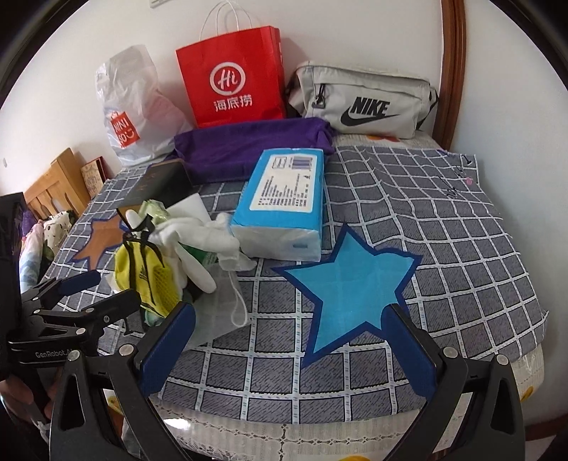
The extra depth of the grey checked cloth at (444, 231) over the yellow bag at (142, 277) is 5.6 cm.
Looking through the camera, the white gloves at (199, 234) is about 18.6 cm away.
The z-distance from the camera to the blue tissue pack at (284, 199) is 22.6 cm.
The depth of pixel (437, 199) is 28.3 cm.
